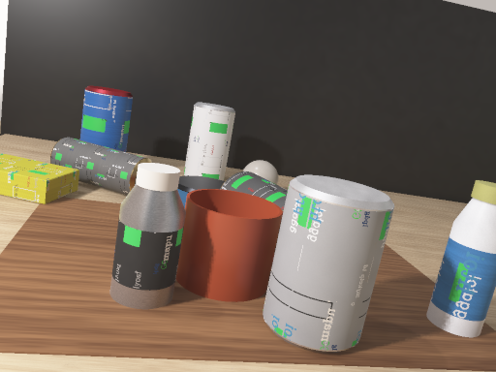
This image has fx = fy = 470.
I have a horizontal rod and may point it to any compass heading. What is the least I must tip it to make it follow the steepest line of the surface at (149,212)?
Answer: Approximately 62 degrees.
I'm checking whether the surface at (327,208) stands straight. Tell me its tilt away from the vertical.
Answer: Approximately 0 degrees.
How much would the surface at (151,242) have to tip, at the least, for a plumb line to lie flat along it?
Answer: Approximately 0 degrees.
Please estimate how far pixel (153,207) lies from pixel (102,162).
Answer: Approximately 294 mm.
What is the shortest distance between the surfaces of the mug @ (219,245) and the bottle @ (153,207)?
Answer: Approximately 12 mm.
